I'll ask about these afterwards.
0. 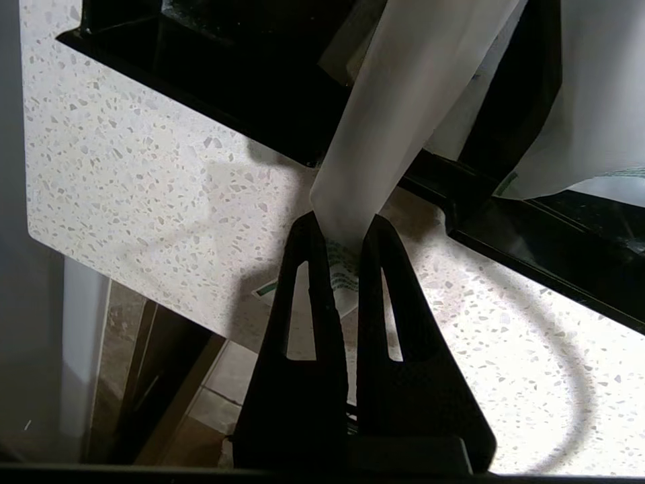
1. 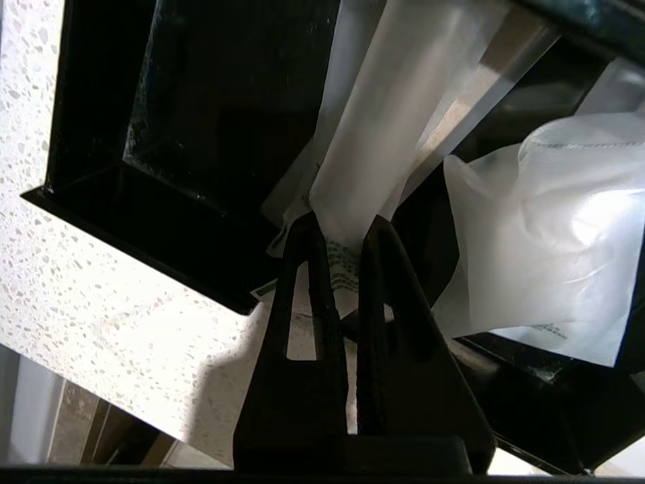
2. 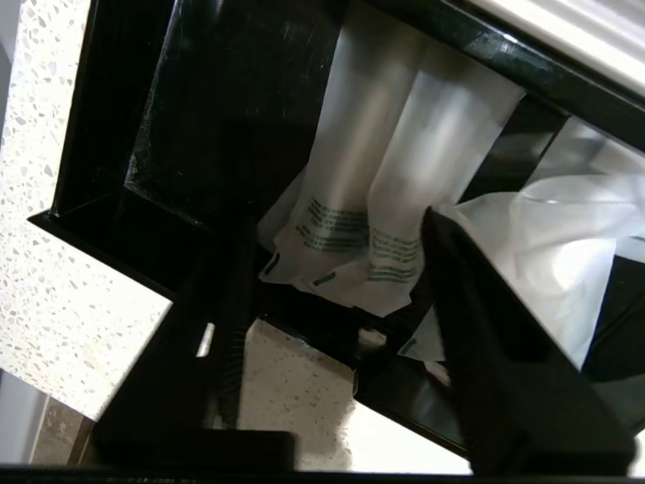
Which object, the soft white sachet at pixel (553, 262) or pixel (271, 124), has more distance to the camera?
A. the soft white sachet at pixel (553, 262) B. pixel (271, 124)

B

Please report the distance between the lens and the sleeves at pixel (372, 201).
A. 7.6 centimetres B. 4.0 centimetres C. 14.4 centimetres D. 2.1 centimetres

C

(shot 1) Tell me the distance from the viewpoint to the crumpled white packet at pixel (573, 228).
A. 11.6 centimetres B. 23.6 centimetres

A

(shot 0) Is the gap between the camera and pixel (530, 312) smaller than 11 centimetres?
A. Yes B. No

B

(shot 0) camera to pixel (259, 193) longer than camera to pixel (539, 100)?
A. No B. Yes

B

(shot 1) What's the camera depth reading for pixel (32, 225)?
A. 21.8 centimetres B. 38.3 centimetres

A

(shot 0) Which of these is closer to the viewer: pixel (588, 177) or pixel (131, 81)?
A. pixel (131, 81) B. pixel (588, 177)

B

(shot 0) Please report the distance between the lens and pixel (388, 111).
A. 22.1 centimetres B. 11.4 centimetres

B

